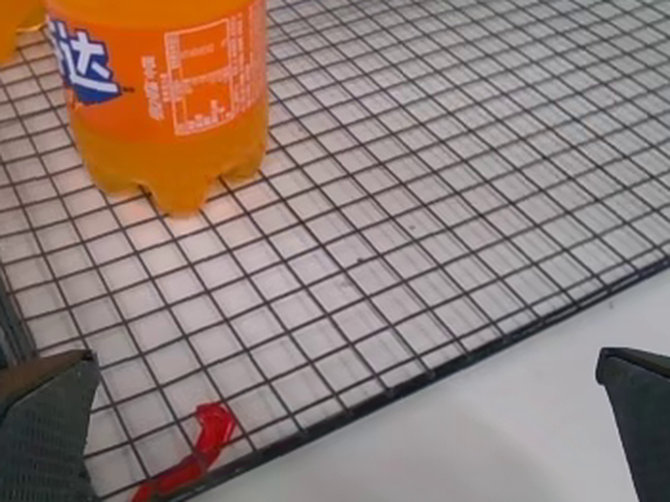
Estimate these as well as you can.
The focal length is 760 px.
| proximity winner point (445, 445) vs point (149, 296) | point (445, 445) |
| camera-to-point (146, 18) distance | 7.6 inches |
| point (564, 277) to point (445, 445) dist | 2.8 inches |
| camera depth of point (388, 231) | 9.4 inches |
